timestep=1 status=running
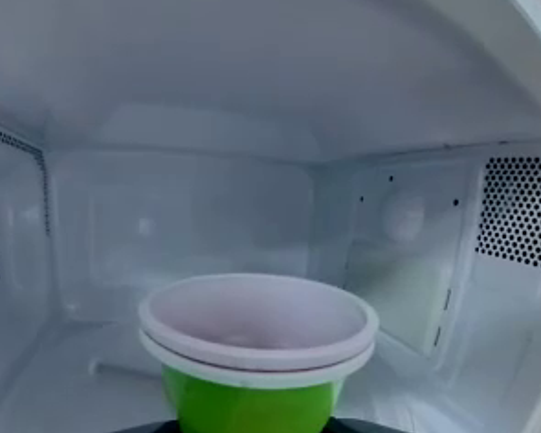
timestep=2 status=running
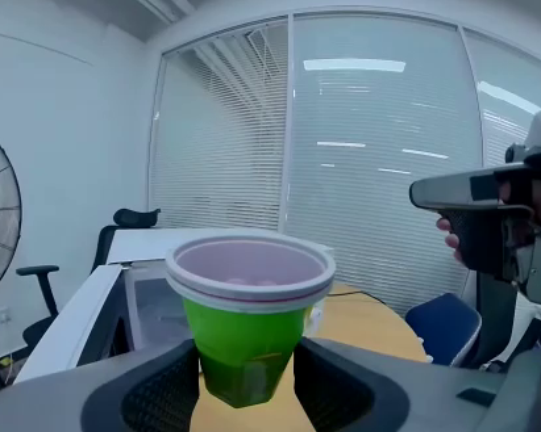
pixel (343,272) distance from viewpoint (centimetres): 109.6
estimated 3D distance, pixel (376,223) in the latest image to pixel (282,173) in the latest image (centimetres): 61.1
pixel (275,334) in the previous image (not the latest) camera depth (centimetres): 10.1
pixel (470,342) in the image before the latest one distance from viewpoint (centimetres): 14.1
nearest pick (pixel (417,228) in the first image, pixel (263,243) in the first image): pixel (417,228) in the first image
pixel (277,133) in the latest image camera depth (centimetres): 120.1
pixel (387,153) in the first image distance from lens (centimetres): 23.2
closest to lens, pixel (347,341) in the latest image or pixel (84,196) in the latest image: pixel (347,341) in the latest image
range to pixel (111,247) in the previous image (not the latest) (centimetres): 27.3
